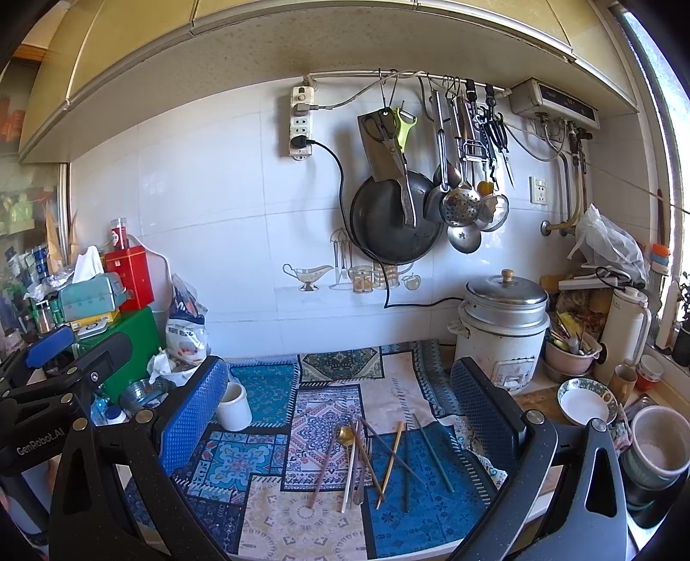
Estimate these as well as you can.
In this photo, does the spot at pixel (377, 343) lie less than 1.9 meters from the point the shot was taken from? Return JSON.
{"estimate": true}
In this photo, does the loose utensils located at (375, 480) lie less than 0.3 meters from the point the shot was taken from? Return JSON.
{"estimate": false}
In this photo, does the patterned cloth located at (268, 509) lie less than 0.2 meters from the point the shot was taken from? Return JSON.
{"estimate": false}
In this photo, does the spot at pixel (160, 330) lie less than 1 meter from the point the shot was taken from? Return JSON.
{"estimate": true}
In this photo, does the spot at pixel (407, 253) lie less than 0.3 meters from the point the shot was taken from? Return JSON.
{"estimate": false}
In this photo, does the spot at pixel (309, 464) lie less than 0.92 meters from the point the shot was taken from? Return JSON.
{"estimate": true}
